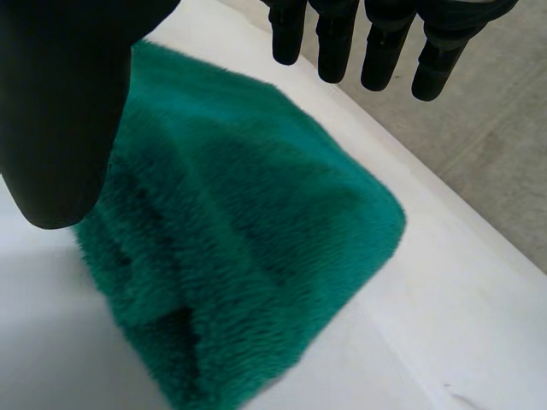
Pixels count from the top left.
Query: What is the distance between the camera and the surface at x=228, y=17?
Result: around 67.7 cm
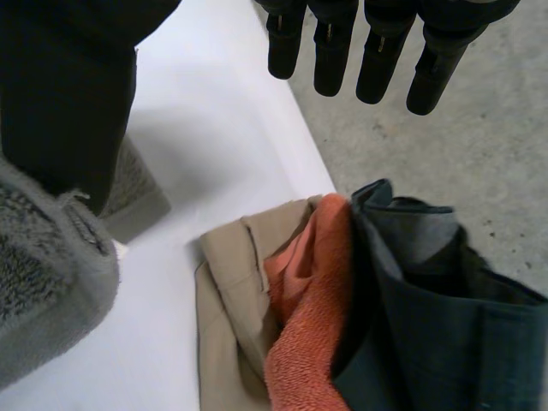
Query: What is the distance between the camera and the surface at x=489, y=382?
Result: around 12.5 cm
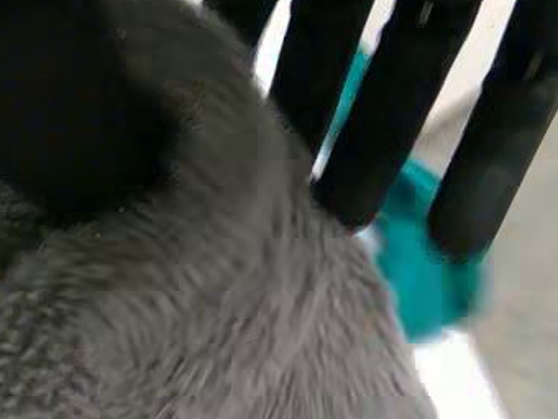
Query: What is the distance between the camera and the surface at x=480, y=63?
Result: around 86.2 cm
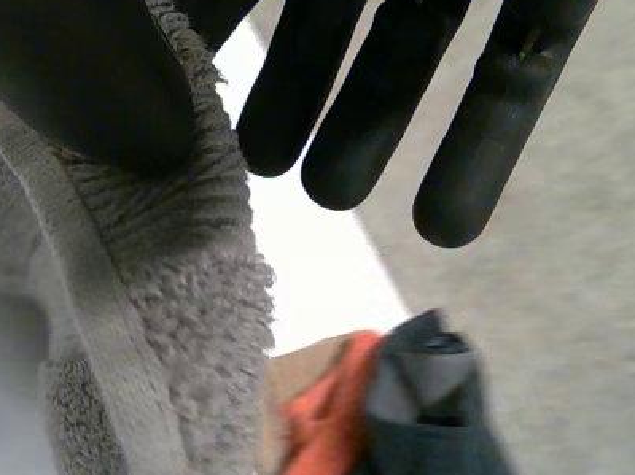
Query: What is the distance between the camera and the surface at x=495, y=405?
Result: around 78.8 cm
